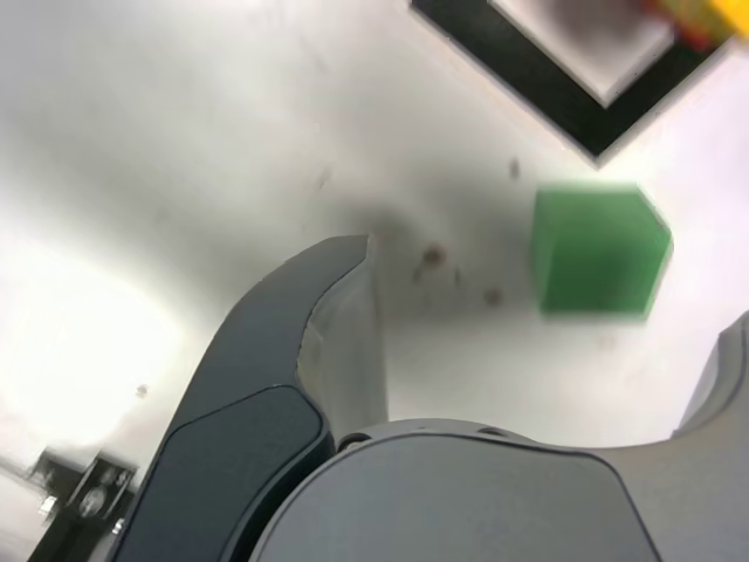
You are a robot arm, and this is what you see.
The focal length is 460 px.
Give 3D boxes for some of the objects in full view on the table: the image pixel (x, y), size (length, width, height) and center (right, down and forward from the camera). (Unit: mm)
- green cube: [596, 248], [41, 35, 42], [86, -14, 185] mm

